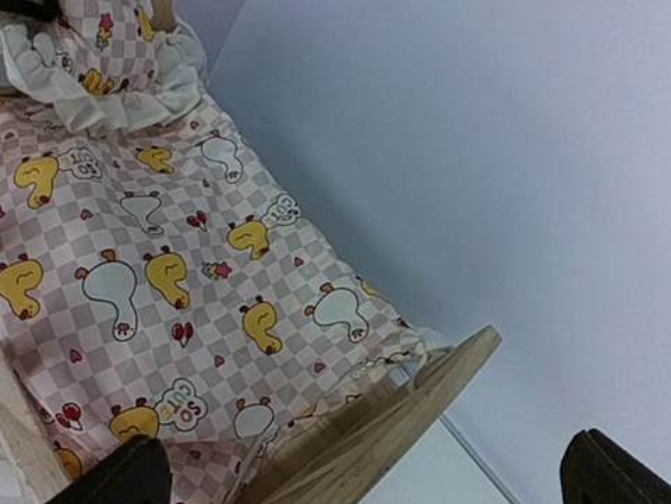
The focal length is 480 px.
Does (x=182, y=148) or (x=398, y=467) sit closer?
(x=182, y=148)

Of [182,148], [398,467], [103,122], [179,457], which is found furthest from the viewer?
[398,467]

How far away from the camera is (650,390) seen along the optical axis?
482 mm

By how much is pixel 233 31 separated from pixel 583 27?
23.52 inches

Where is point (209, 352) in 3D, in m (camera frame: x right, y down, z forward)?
(-0.097, 0.078, 0.358)

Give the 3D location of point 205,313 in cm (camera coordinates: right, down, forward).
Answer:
(-10.3, 4.9, 37.0)

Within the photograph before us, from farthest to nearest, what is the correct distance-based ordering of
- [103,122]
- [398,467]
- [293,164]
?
[293,164]
[398,467]
[103,122]

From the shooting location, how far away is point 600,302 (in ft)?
1.657

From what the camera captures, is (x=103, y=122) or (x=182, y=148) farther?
(x=182, y=148)

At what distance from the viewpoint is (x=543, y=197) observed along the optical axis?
1.712ft

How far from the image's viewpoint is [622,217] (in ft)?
1.531

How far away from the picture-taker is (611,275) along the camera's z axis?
489mm

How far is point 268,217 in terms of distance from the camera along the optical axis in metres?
0.454

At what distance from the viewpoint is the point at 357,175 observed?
27.06 inches

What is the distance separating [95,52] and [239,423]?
0.346m

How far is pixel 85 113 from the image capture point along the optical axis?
381 millimetres

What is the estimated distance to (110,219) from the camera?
1.122 feet

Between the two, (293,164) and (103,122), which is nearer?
(103,122)

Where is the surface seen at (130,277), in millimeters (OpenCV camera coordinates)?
(-150, 20, 330)

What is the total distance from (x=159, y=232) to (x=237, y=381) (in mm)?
135

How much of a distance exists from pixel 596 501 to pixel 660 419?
55.3 centimetres

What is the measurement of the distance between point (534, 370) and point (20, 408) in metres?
0.578

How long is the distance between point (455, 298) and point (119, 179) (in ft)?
1.463
